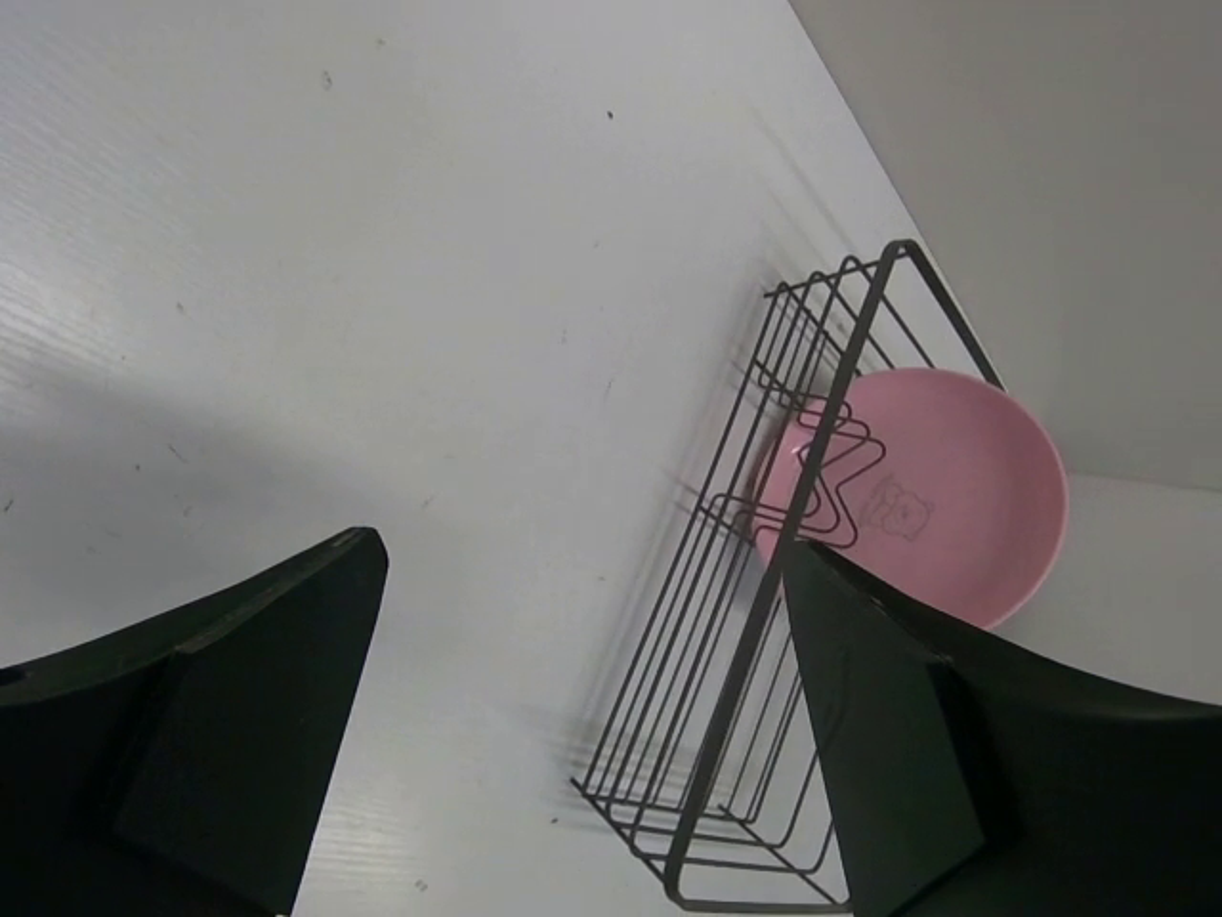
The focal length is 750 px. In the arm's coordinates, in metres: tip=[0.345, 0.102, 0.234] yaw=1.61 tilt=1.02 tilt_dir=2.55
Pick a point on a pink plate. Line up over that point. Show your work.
Pink plate: at (940, 495)
Going straight down, the gripper lands at: (230, 456)
Gap right in the picture ≈ 0.405 m
Gap up in the picture ≈ -0.046 m
Picture right, in the arm's axes = (cos(yaw), sin(yaw)) = (cos(1.61), sin(1.61)) = (-0.039, 0.999)
Picture up, in the arm's axes = (-sin(yaw), cos(yaw)) = (-0.999, -0.039)
Move = gap right × picture right + gap up × picture up = 0.405 × (-0.039, 0.999) + (-0.046) × (-0.999, -0.039) = (0.030, 0.406) m
New position = tip + move = (0.345, 0.102) + (0.030, 0.406) = (0.375, 0.508) m
Length of the move = √(0.030² + 0.406²) = 0.407 m
Lined up already (within 0.02 m)? 0.407 ≥ 0.02, so no
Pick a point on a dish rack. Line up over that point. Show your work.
Dish rack: at (701, 774)
Going straight down, the gripper lands at: (230, 456)
Gap right in the picture ≈ 0.182 m
Gap up in the picture ≈ -0.166 m
Picture right, in the arm's axes = (cos(yaw), sin(yaw)) = (cos(1.61), sin(1.61)) = (-0.039, 0.999)
Picture up, in the arm's axes = (-sin(yaw), cos(yaw)) = (-0.999, -0.039)
Move = gap right × picture right + gap up × picture up = 0.182 × (-0.039, 0.999) + (-0.166) × (-0.999, -0.039) = (0.159, 0.188) m
New position = tip + move = (0.345, 0.102) + (0.159, 0.188) = (0.504, 0.290) m
Length of the move = √(0.159² + 0.188²) = 0.246 m
Lined up already (within 0.02 m)? 0.246 ≥ 0.02, so no
